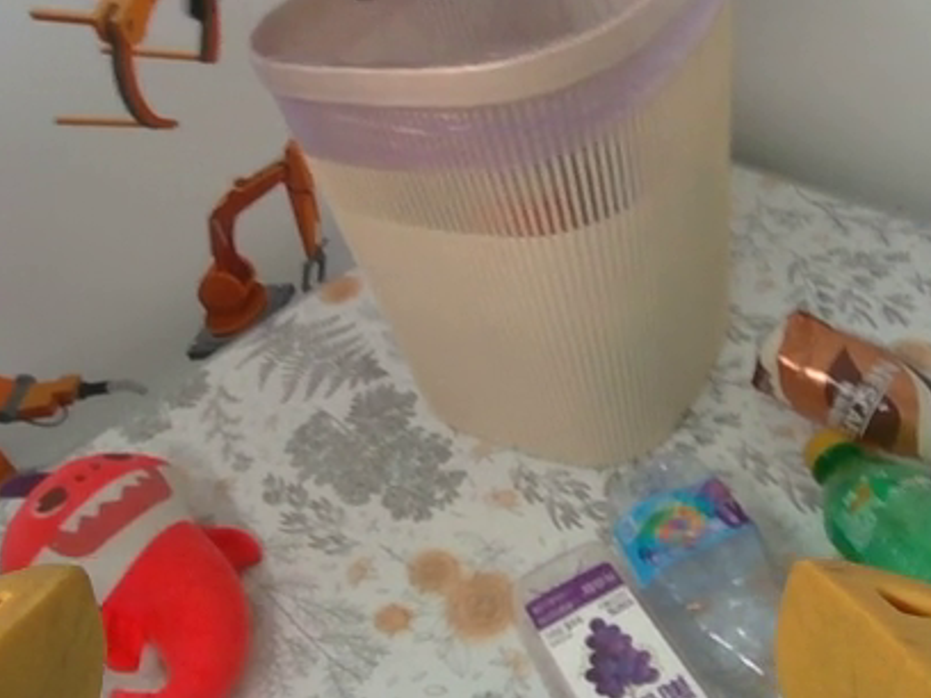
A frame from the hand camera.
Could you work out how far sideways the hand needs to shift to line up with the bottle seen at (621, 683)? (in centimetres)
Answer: right by 9.0
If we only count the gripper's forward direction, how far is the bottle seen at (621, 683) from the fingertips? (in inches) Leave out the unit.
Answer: 9.1
